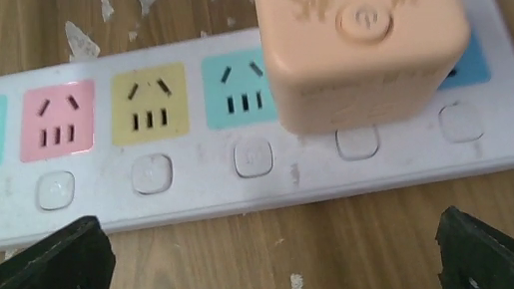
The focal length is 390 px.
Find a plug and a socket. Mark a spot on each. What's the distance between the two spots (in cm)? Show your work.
Plug: pixel (356, 11), depth ≈ 10.4 cm
Socket: pixel (201, 161), depth ≈ 15.9 cm
Offset in the image plane ≈ 7.1 cm
Depth offset = 15.9 - 10.4 = 5.5 cm
Total distance = sqrt(offset in the image plane^2 + depth offset^2) = sqrt(7.1^2 + 5.5^2) = 9.0 cm
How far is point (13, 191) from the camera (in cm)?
16.3
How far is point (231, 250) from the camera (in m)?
0.175
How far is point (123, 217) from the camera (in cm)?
15.4
